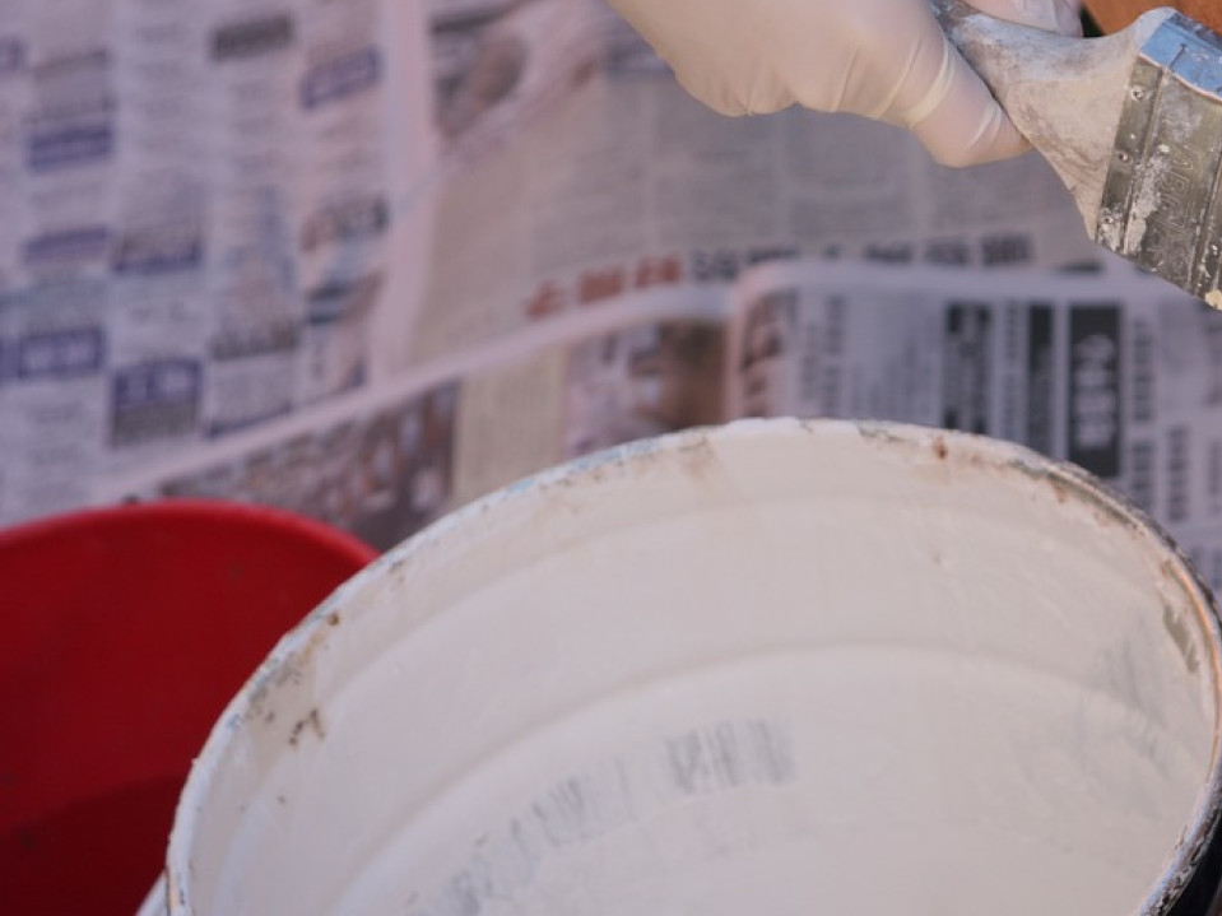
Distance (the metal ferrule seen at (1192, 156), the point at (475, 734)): 36.5 cm.
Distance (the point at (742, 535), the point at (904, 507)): 7.0 cm.
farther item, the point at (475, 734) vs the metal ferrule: The point at (475, 734).
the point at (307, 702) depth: 100.4 cm.
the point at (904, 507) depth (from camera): 105.3 cm.
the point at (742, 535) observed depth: 108.5 cm.
